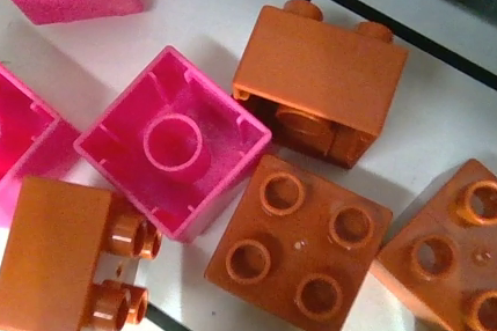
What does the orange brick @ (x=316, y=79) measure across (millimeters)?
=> 31 mm.
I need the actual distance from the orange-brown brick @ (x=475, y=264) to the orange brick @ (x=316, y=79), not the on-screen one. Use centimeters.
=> 5.1 cm.
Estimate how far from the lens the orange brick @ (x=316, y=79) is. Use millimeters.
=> 92 mm.
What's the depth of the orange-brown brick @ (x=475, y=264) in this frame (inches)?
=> 3.8 in.
